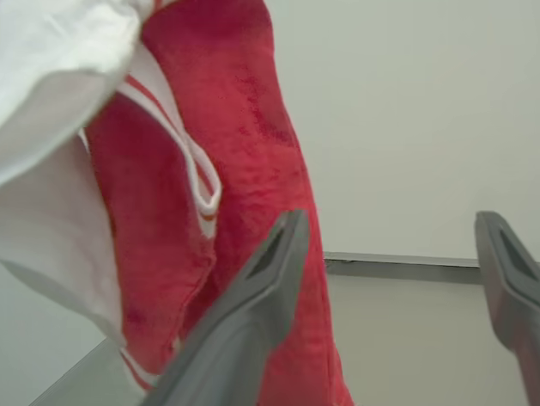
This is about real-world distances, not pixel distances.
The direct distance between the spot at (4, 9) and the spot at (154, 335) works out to 0.105 m.
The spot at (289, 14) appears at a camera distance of 0.800 m.
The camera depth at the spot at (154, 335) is 0.151 m.
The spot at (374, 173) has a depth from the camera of 0.854 m.
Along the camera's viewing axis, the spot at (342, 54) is 0.782 m out.
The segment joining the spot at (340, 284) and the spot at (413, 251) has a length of 0.207 m.
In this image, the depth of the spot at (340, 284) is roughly 1.010 m.
